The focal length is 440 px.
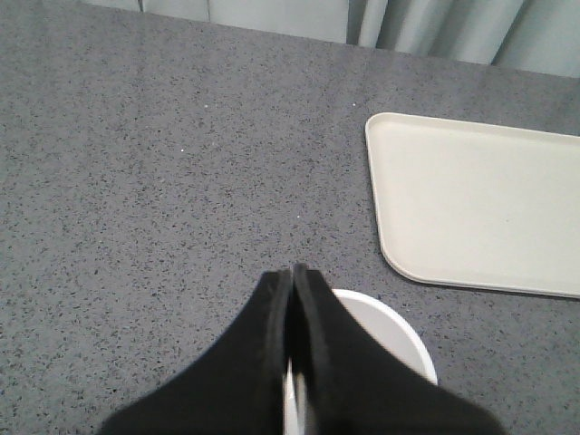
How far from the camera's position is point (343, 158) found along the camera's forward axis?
18.12 inches

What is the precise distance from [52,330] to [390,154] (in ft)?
1.126

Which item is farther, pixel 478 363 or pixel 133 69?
pixel 133 69

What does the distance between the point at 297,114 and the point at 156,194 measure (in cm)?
18.6

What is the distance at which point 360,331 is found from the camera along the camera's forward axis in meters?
0.086

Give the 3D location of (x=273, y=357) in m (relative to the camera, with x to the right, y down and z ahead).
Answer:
(-0.003, 0.028, 0.077)

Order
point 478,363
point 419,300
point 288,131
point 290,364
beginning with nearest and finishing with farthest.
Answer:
point 290,364, point 478,363, point 419,300, point 288,131

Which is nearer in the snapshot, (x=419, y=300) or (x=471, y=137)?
(x=419, y=300)

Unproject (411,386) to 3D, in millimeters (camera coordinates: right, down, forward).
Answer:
(18, 28, 67)

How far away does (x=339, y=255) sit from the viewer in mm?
379

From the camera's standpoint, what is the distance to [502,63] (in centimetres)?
65.8

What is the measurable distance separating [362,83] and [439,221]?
220 millimetres

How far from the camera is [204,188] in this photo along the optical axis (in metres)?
0.406

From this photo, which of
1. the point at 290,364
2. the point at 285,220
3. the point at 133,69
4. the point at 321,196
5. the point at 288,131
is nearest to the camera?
the point at 290,364

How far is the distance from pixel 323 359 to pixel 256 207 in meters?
0.327

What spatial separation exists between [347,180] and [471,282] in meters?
0.146

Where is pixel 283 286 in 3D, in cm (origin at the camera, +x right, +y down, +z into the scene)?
(-0.2, 2.2, 10.9)

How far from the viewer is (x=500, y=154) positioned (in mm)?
497

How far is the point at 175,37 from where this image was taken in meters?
0.561

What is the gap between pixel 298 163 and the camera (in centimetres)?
44.5

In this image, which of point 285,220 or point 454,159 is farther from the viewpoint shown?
point 454,159

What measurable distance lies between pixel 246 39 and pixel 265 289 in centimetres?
53.1

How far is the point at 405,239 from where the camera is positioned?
0.398m
